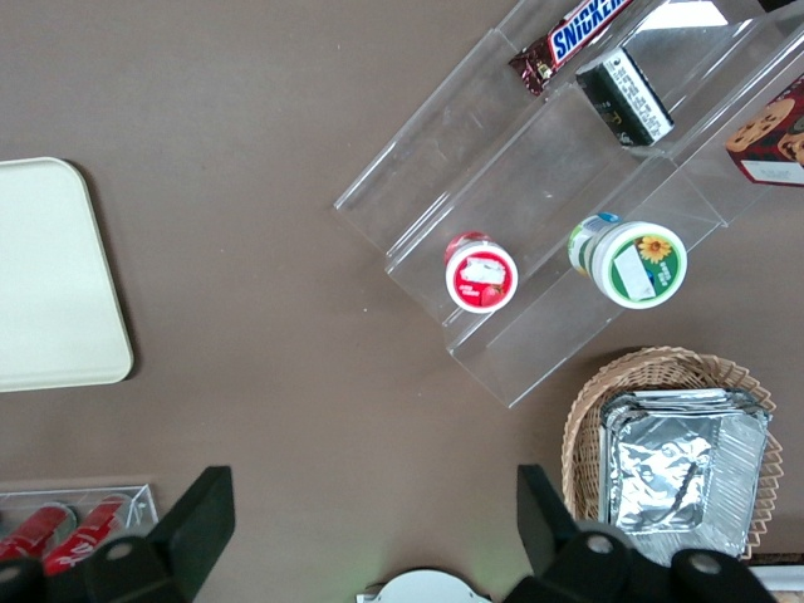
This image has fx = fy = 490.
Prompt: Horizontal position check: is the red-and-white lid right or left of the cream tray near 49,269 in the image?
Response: right

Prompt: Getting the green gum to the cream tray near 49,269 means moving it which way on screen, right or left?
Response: left

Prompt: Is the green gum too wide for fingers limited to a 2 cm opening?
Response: yes

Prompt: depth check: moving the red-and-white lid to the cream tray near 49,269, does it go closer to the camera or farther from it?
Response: farther

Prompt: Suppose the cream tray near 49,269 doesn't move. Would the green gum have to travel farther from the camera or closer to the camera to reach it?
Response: farther

